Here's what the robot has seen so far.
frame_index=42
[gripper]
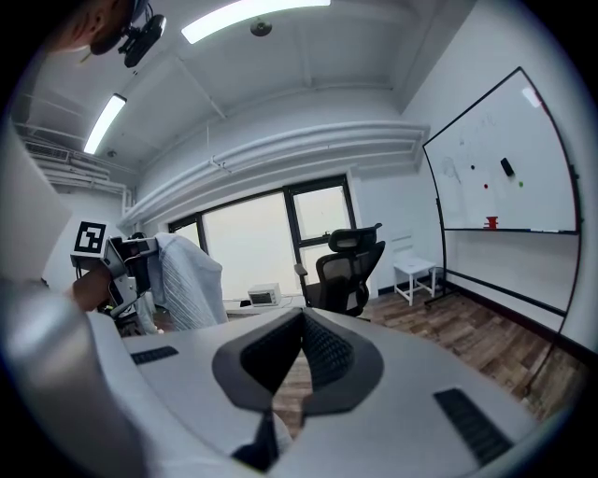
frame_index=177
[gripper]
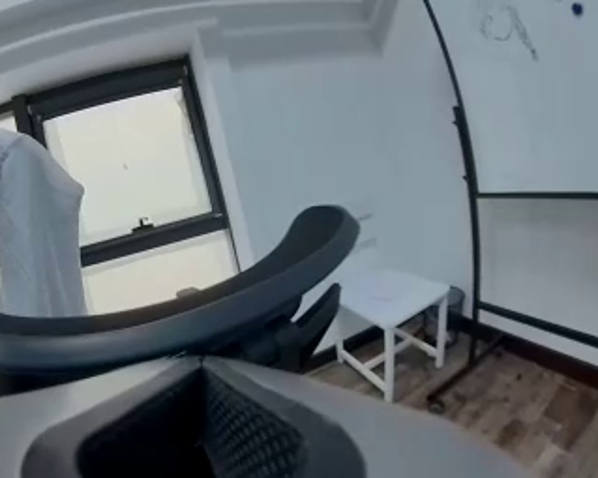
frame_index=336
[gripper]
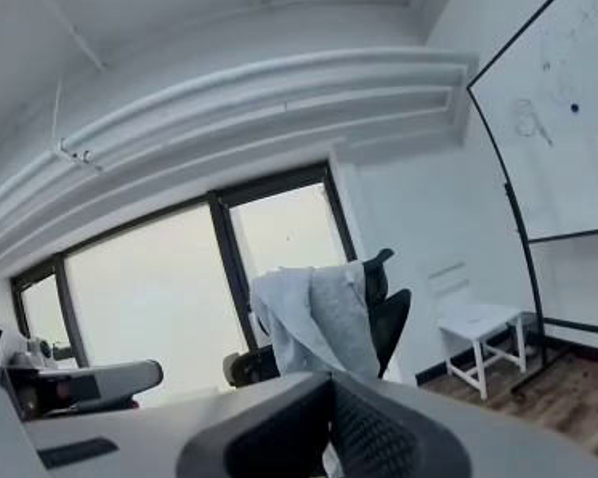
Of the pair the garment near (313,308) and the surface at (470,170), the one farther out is the surface at (470,170).
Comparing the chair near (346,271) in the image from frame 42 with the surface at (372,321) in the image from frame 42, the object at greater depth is the surface at (372,321) in the image from frame 42.
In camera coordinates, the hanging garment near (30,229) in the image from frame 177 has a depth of 0.25 meters.
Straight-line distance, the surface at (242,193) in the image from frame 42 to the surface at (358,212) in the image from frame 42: 1.64 meters.
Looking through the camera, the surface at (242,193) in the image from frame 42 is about 1.91 meters away.
